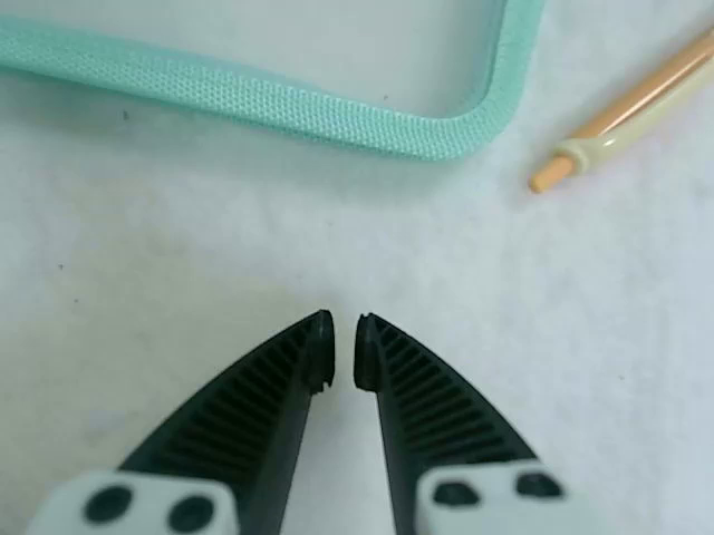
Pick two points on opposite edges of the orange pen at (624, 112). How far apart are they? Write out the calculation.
True size ≈ 1.4 cm
Edges: (615, 100), (641, 133)
Size in pixels = √((641 − 615)² + (133 − 100)²) = 42 px
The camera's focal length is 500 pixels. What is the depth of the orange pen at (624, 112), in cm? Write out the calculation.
Distance = focal length × true size / size in pixels = 500 × 1.4 / 42 = 16.7 cm
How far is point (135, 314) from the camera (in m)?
0.160
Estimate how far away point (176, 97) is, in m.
0.152
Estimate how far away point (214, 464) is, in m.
0.085
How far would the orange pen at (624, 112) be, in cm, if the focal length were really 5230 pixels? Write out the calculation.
Distance = focal length × true size / size in pixels = 5230 × 1.4 / 42 = 174.3 cm
